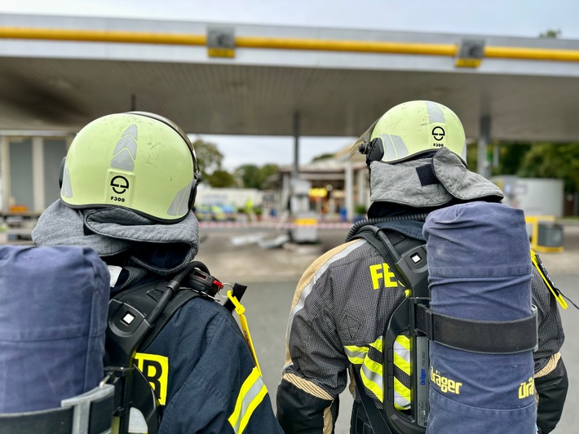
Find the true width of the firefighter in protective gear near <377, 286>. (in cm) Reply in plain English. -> My estimate is 59.4 cm.
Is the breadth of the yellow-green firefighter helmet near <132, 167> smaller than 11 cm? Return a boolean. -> false
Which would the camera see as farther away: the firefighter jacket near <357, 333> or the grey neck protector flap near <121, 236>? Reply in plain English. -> The farther one is the firefighter jacket.
